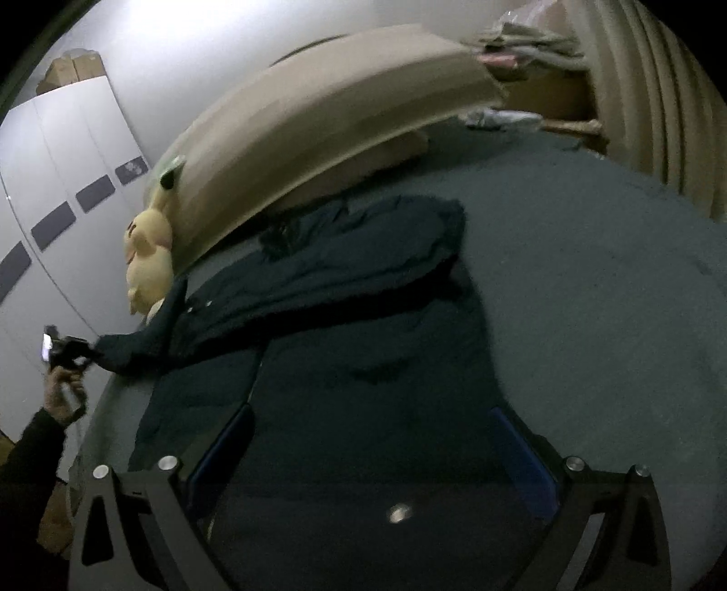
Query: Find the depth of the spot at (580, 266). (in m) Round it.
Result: The camera is separated from the spot at (580, 266) by 0.18m.
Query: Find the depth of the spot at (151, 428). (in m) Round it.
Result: The camera is separated from the spot at (151, 428) by 0.22m.
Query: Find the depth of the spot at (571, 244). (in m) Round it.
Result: The camera is separated from the spot at (571, 244) by 0.20m.
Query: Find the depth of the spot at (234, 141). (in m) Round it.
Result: The camera is separated from the spot at (234, 141) by 0.52m.
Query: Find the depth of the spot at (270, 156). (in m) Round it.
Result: The camera is separated from the spot at (270, 156) by 0.55m.
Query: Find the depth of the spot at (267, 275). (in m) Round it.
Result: The camera is separated from the spot at (267, 275) by 0.33m.
